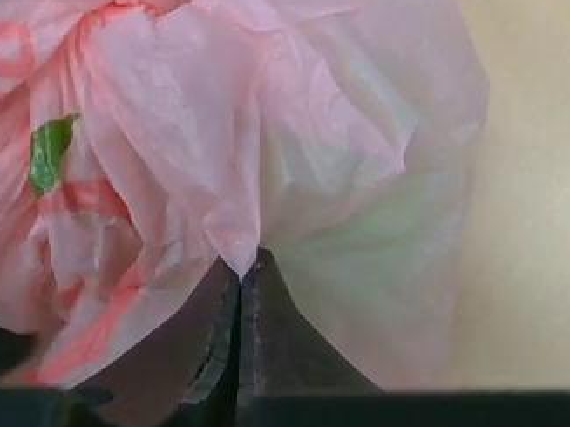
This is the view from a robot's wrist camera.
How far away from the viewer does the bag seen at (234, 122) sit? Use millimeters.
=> 145 mm.
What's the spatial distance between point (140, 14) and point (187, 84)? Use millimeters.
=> 21 mm.
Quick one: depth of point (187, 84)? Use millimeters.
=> 141 mm.
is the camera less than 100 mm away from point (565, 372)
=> No.
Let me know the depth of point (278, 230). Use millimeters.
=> 154 mm.
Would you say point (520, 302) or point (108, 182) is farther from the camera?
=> Point (520, 302).
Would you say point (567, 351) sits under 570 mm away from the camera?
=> Yes.
